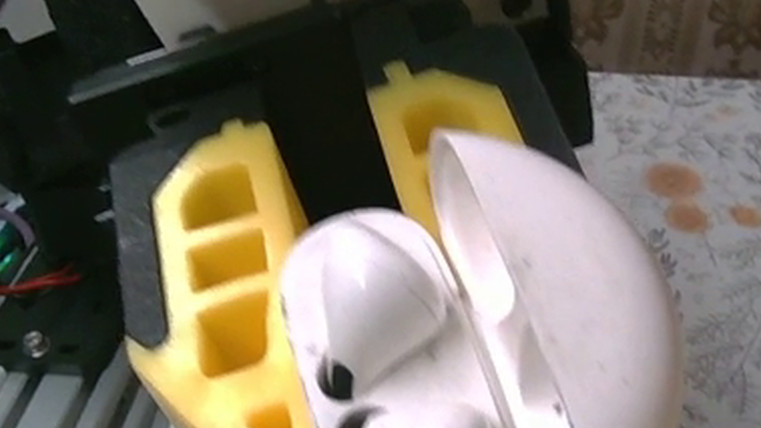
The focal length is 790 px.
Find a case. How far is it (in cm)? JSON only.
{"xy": [555, 342], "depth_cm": 7.2}
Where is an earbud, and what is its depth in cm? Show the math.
Pixel: (386, 310)
Edges: (326, 311), (447, 316)
Size in the image = sqrt((447 - 326)^2 + (316 - 311)^2) = 121 px
Real size: about 1.3 cm
Depth = focal length * real size / size in the image = 790 * 1.3 / 121 = 8.5 cm
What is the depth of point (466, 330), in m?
0.088
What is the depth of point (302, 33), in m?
0.134
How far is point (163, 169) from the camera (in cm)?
12.1
